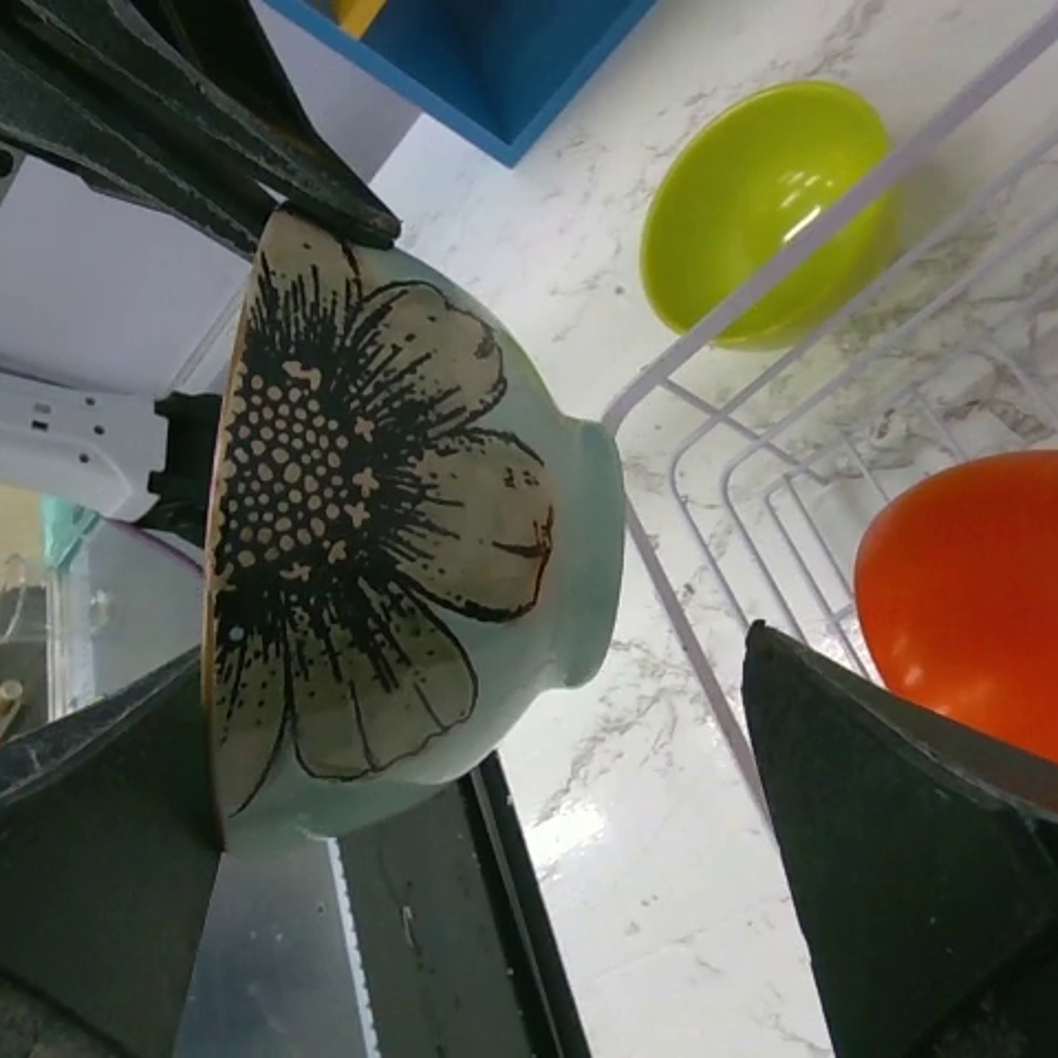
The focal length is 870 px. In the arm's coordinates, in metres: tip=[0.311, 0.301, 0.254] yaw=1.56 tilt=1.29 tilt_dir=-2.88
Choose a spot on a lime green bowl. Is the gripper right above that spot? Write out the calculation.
Lime green bowl: at (790, 148)
Spot straight below the gripper: (498, 651)
Offset right in the image ~ -0.013 m (as if seen from straight overhead; perspective puts the point's pixel right of the landing spot)
Offset up in the image ~ 0.247 m
Image right, in the arm's axes = (cos(yaw), sin(yaw)) = (cos(1.56), sin(1.56)) = (0.011, 1.000)
Image up, in the arm's axes = (-sin(yaw), cos(yaw)) = (-1.000, 0.011)
Move = offset right * image right + offset up * image up = -0.013 * (0.011, 1.000) + 0.247 * (-1.000, 0.011) = (-0.247, -0.010) m
Target = tip + move = (0.311, 0.301) + (-0.247, -0.010) = (0.064, 0.291) m
Distance to move = sqrt((-0.247)**2 + (-0.010)**2) = 0.247 m
Lined up (within 0.02 m)? 0.247 >= 0.02, so no
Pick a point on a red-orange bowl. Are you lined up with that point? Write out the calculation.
Red-orange bowl: at (1039, 585)
Spot straight below the gripper: (498, 651)
Offset right in the image ~ 0.062 m
Offset up in the image ~ 0.023 m
Image right, in the arm's axes = (cos(yaw), sin(yaw)) = (cos(1.56), sin(1.56)) = (0.011, 1.000)
Image up, in the arm's axes = (-sin(yaw), cos(yaw)) = (-1.000, 0.011)
Move = offset right * image right + offset up * image up = 0.062 * (0.011, 1.000) + 0.023 * (-1.000, 0.011) = (-0.022, 0.062) m
Target = tip + move = (0.311, 0.301) + (-0.022, 0.062) = (0.289, 0.363) m
Distance to move = sqrt((-0.022)**2 + 0.062**2) = 0.066 m
Lined up (within 0.02 m)? 0.066 >= 0.02, so no
